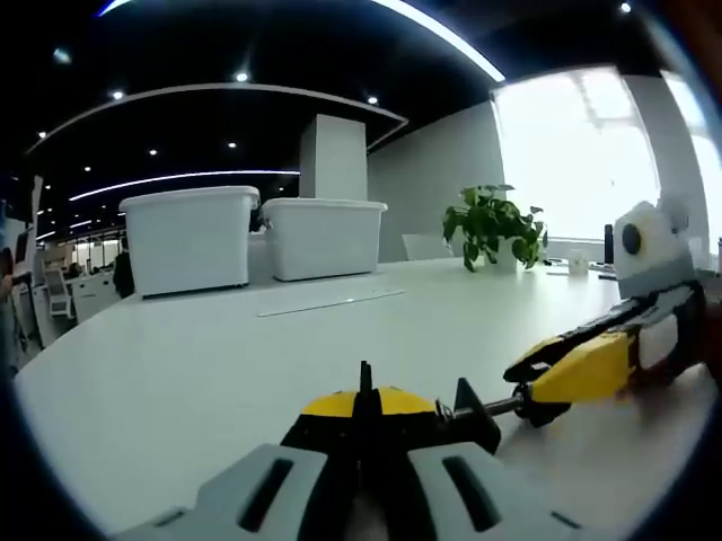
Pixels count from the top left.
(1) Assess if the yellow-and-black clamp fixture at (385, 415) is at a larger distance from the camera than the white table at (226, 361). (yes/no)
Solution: No
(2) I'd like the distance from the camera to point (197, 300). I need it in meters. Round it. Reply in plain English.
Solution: Measured from the camera, point (197, 300) is 0.45 meters away.
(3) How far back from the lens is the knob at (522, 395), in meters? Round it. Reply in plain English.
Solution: In this image, the depth of the knob at (522, 395) is roughly 0.09 meters.
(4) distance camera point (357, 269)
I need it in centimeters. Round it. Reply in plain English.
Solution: Seen from the camera, point (357, 269) lies at a depth of 80 centimeters.
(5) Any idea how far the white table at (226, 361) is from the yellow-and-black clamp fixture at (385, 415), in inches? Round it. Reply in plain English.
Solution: The distance of the white table at (226, 361) from the yellow-and-black clamp fixture at (385, 415) is about 8 inches.
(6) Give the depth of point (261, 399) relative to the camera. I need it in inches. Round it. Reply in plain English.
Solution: The depth of point (261, 399) is 6 inches.
